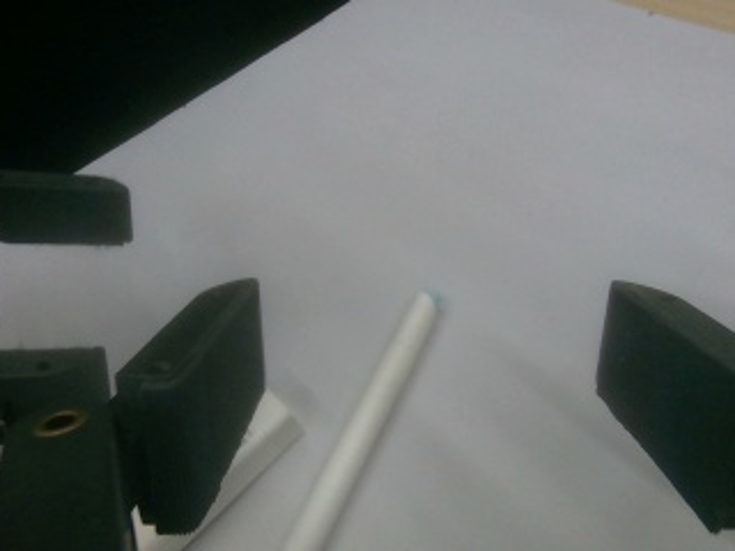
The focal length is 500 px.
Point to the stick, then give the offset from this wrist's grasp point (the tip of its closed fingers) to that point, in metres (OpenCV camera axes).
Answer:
(370, 423), offset (-0.011, 0.047, 0.076)

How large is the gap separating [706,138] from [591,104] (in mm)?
60

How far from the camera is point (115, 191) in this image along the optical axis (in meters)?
0.178

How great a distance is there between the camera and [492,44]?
1.055 feet

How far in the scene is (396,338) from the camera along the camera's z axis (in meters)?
0.203

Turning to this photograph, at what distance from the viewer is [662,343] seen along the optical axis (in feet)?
0.267

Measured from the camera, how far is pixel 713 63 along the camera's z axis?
0.271 m

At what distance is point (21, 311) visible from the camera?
26.5 centimetres

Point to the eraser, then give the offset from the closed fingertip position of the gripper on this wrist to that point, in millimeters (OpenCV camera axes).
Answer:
[256, 448], offset (-53, 53, 67)

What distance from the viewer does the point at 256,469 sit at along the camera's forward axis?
185mm

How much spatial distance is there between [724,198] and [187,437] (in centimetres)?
24.6

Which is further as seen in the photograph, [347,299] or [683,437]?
[347,299]

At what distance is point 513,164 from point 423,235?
64 mm

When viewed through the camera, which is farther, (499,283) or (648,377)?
(499,283)

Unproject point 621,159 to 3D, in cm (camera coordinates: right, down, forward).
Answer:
(12.7, -5.8, 24.4)

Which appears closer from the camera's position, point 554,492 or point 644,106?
point 554,492

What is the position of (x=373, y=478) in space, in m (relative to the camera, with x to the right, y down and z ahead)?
(0.002, 0.074, 0.181)

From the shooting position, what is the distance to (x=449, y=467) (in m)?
0.178

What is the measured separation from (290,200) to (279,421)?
0.431 feet
